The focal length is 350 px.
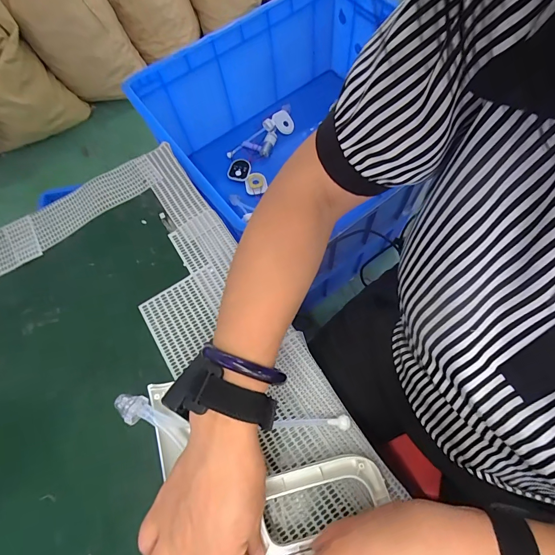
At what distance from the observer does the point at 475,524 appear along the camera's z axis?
21.8cm

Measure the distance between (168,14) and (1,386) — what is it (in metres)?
1.451

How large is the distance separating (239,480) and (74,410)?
22.2cm

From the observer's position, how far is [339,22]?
758mm

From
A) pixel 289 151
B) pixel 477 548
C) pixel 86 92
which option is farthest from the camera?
pixel 86 92

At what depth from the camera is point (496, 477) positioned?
13.52 inches

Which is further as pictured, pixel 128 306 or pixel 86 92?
pixel 86 92

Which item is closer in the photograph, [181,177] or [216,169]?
[181,177]

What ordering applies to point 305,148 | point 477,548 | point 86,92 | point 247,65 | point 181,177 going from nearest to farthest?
point 477,548 → point 305,148 → point 181,177 → point 247,65 → point 86,92

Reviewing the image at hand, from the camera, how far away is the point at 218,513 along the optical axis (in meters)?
0.240

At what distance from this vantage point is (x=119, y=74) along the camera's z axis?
4.702 feet

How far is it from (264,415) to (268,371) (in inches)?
1.22

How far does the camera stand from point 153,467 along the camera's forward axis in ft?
1.145

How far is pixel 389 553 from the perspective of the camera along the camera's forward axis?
220mm

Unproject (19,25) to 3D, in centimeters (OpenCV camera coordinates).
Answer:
(-91.7, -89.8, 122.5)

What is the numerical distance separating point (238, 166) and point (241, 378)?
64.4 centimetres

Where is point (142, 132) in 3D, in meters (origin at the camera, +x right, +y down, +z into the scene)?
(-0.575, -0.621, 1.475)

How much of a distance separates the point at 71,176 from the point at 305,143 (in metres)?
1.541

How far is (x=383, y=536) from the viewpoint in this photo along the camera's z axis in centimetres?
22.7

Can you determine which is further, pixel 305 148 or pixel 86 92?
pixel 86 92

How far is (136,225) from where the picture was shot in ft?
1.468

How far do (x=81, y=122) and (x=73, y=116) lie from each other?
0.153ft

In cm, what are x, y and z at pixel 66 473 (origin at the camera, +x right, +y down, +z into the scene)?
(-20.4, 19.0, 35.2)
